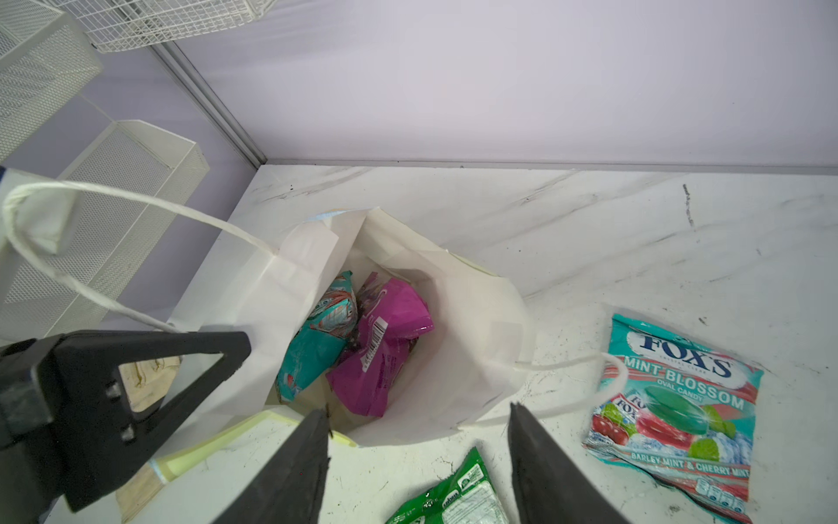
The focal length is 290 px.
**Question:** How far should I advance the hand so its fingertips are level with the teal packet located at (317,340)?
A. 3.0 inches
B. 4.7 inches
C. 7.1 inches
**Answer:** C.

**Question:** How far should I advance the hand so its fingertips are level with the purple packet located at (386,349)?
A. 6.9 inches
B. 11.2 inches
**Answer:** A.

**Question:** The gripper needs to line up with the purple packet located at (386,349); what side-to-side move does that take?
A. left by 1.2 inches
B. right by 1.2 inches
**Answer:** A.

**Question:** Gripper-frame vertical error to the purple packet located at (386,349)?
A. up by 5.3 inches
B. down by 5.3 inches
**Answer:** B.

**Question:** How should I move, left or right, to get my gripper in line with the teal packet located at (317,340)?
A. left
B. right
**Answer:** A.

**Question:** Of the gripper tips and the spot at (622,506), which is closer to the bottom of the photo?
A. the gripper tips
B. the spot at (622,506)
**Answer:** B.

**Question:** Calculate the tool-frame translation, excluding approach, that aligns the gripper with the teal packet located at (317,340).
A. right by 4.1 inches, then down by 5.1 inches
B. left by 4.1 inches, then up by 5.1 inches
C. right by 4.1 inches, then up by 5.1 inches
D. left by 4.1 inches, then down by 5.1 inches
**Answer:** D.

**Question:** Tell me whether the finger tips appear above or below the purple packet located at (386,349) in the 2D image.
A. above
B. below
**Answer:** B.

